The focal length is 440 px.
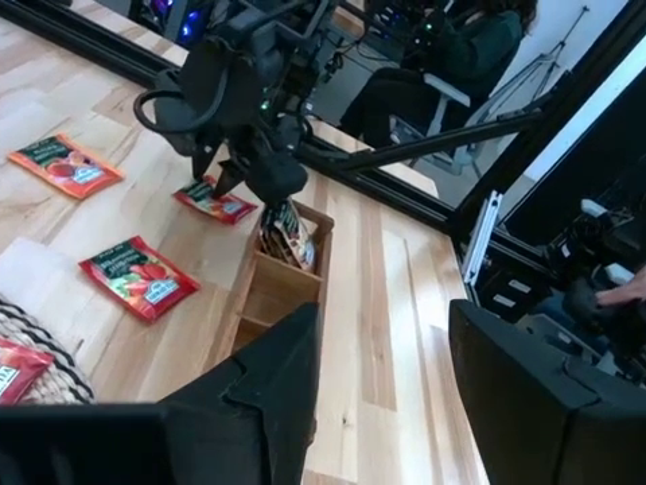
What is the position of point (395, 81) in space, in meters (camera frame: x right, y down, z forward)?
(0.311, -0.690, 1.858)

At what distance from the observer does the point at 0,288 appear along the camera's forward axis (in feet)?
1.047

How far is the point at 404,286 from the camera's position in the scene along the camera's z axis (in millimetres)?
560

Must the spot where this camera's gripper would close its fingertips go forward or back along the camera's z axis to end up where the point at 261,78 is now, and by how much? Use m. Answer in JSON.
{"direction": "forward", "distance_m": 0.227}

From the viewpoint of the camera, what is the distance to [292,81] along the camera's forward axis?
1.901 feet

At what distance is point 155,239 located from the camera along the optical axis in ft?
1.385

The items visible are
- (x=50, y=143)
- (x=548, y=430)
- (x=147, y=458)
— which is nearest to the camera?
(x=147, y=458)

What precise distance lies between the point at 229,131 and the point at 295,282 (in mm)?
154

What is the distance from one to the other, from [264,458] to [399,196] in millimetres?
668

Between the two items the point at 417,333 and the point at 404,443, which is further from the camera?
the point at 417,333

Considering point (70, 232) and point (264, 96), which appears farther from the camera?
point (70, 232)

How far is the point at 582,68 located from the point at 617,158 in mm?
2196

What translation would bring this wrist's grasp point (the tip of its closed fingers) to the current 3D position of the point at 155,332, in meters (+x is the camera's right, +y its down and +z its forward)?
(-0.149, 0.051, 0.244)

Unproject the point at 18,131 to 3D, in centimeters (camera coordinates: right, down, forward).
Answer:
(-29.6, -10.8, 43.9)

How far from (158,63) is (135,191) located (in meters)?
0.278

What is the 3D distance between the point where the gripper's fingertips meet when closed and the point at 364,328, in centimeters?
36.9

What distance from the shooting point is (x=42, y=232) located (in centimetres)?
36.9

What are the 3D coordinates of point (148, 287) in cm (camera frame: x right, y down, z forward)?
(-14.5, 3.8, 37.1)

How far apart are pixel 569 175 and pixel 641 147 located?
459mm

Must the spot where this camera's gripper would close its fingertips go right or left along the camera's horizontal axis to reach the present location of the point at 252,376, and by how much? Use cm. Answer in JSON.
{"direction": "left", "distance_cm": 2.7}

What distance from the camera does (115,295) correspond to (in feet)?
1.165

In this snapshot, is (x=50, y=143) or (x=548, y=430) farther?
(x=50, y=143)

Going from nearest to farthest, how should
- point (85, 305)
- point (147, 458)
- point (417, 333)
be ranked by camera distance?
1. point (147, 458)
2. point (85, 305)
3. point (417, 333)

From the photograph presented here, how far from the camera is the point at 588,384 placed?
0.203ft

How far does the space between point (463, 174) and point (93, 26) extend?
1.899 meters

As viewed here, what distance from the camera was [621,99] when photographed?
2.334 meters

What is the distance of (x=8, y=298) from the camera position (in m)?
0.317
